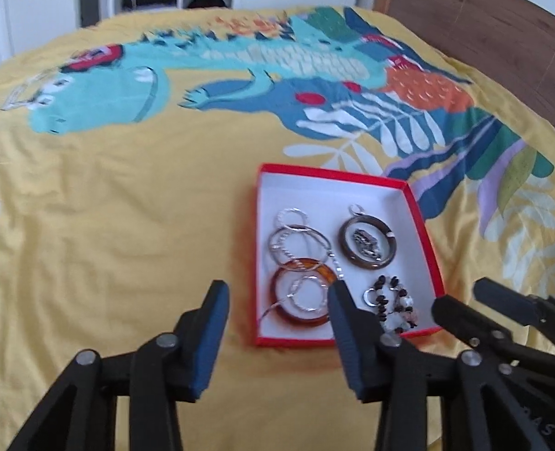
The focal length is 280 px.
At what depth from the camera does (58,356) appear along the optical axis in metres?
0.185

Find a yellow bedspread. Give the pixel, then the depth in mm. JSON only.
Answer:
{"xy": [100, 180], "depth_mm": 316}

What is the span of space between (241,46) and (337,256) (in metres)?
0.633

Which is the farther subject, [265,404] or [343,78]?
[343,78]

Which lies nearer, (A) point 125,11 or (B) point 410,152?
(B) point 410,152

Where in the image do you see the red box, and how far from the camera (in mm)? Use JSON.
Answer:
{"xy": [414, 213], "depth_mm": 335}

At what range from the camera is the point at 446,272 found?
0.318 meters

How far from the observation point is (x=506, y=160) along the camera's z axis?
1.345 ft

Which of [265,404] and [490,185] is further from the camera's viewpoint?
[490,185]

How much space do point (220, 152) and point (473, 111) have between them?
1.864ft

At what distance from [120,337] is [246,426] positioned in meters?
0.137

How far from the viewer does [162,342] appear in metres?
0.075

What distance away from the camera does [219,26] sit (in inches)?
30.08

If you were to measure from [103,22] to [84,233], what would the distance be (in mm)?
1013

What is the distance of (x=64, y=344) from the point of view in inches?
7.69

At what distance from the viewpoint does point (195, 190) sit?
13.23 inches

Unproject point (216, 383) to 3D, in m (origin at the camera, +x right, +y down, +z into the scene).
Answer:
(-0.052, 0.136, 0.210)

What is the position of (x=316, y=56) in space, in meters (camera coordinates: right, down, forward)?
(0.107, -0.458, 0.661)

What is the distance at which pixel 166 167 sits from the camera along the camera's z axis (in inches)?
13.78
